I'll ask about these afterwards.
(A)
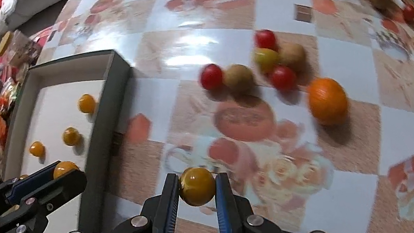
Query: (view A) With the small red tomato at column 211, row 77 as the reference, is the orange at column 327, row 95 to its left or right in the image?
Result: Right
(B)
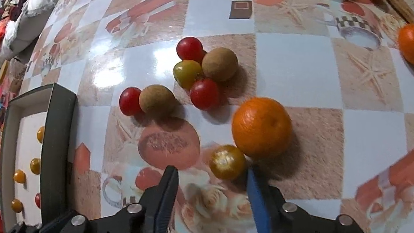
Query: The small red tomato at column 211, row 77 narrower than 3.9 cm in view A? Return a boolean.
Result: True
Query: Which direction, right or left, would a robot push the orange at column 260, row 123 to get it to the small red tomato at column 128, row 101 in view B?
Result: Left
